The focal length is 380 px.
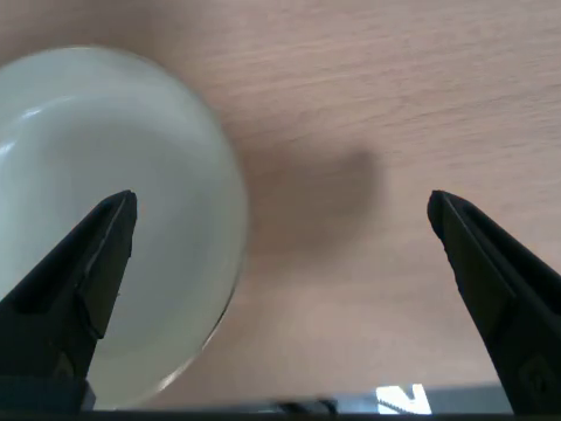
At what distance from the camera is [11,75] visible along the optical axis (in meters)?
0.155

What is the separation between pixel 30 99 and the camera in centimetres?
15.7

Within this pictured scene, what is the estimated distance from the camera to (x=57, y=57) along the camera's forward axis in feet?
0.511

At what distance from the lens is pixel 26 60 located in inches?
6.09

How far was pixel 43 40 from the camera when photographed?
16.1 cm

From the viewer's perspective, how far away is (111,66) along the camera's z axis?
15.6 cm

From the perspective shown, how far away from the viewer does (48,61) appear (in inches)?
6.14

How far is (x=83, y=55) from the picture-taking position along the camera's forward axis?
0.156m

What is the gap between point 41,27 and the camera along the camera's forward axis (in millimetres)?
161
